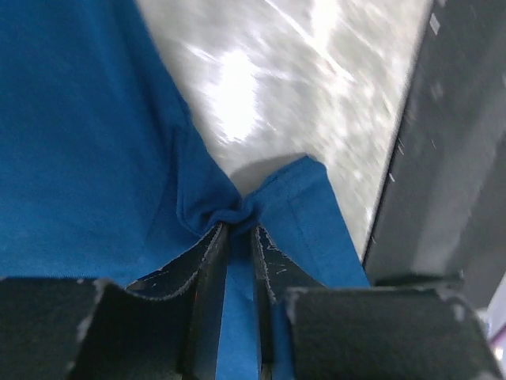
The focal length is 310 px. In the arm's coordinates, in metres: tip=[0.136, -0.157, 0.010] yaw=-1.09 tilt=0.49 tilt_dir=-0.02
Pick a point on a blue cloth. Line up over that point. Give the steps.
Blue cloth: at (113, 185)
Going straight down, the gripper lands at: (237, 224)
Error right in the image ~ -0.054 m
Error up in the image ~ 0.024 m
Image right, in the arm's axes = (cos(yaw), sin(yaw)) = (cos(-1.09), sin(-1.09)) = (0.462, -0.887)
Image up, in the arm's axes = (-sin(yaw), cos(yaw)) = (0.887, 0.462)
Move = error right * image right + error up * image up = -0.054 * (0.462, -0.887) + 0.024 * (0.887, 0.462) = (-0.004, 0.059) m
Target = tip + move = (0.136, -0.157) + (-0.004, 0.059) = (0.132, -0.098) m
Distance to move = sqrt((-0.004)**2 + 0.059**2) = 0.059 m
Lined up already (within 0.02 m)? 0.059 >= 0.02, so no
